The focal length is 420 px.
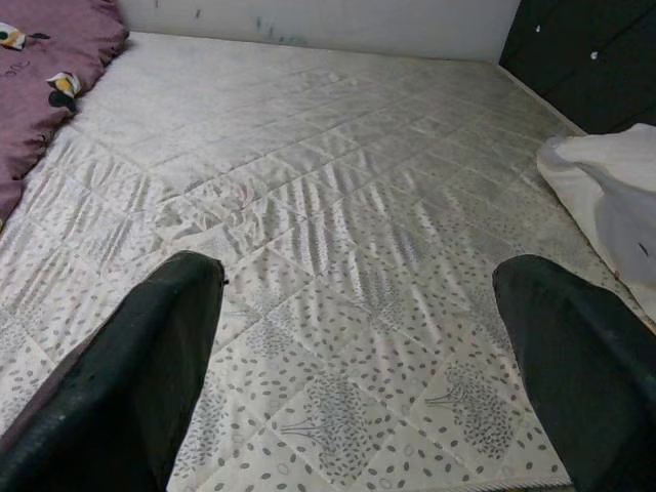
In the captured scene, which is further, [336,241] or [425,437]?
[336,241]

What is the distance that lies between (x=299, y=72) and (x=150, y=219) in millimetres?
736

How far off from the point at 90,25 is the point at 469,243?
109.5 centimetres

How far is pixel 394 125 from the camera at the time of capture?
988 millimetres

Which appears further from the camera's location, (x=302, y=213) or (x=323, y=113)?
(x=323, y=113)

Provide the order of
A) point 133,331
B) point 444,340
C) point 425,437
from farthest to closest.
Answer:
point 444,340, point 425,437, point 133,331

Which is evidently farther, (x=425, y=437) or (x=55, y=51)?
(x=55, y=51)

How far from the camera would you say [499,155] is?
3.084ft

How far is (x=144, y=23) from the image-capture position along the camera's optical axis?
1280mm

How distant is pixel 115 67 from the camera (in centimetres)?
105.3

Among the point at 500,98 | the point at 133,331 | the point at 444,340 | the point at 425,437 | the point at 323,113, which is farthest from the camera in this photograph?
the point at 500,98

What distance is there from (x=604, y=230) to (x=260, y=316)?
0.571 metres

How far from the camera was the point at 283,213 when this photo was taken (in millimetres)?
678

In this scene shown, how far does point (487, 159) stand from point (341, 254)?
1.600 ft

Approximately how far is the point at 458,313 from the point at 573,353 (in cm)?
50.7

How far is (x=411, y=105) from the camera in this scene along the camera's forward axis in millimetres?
1097

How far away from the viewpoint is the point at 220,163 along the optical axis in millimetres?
769

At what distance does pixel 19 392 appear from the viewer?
412mm

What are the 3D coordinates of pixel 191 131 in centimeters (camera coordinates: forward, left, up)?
(85.0, 27.9, 22.6)

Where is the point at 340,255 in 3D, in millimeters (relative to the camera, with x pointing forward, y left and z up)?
(615, -19, -20)

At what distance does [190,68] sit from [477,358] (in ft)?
3.327

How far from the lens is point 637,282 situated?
623 mm

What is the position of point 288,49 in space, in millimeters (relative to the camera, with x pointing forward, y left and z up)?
(1318, 125, 611)
